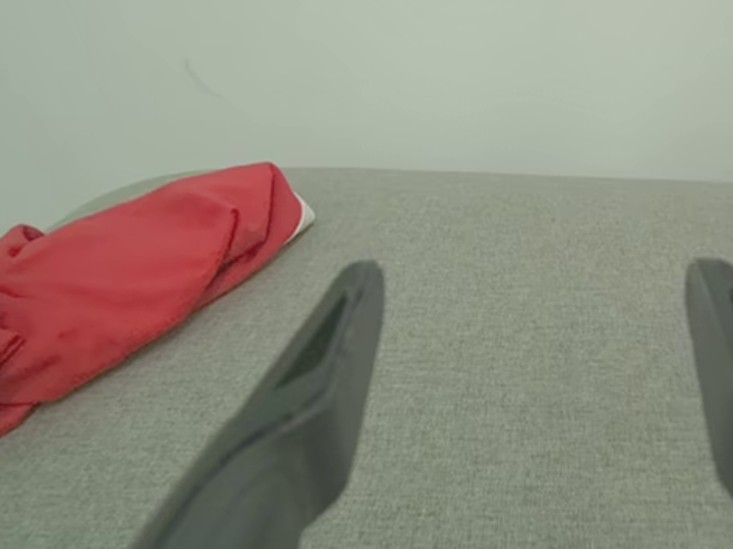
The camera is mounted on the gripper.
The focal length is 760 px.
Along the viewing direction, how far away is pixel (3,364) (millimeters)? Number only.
312

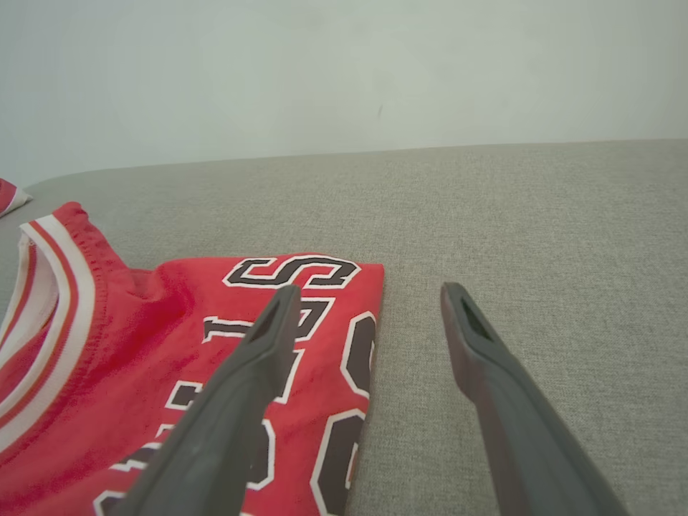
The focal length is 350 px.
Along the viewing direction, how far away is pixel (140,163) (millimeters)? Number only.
709

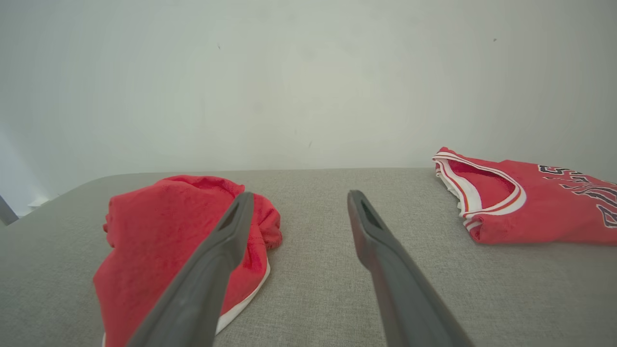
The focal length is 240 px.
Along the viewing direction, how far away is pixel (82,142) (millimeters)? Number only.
734

